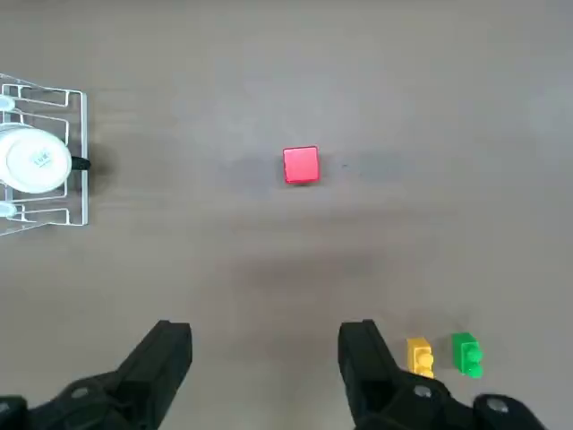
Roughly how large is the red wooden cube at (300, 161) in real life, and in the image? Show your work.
Actual size: about 5.3 cm
Opposite edges: (300, 147), (302, 184)
Size in pixels = sqrt((302 - 300)^2 + (184 - 147)^2) = 37 px
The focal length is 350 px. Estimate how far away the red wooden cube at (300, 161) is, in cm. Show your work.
Depth = focal length * actual size / size in pixels = 350 * 5.3 / 37 = 50.1 cm
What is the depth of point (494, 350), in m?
0.664
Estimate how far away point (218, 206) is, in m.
0.613
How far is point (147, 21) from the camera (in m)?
0.566
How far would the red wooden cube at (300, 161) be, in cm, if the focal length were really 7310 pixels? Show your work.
Depth = focal length * actual size / size in pixels = 7310 * 5.3 / 37 = 1047.1 cm
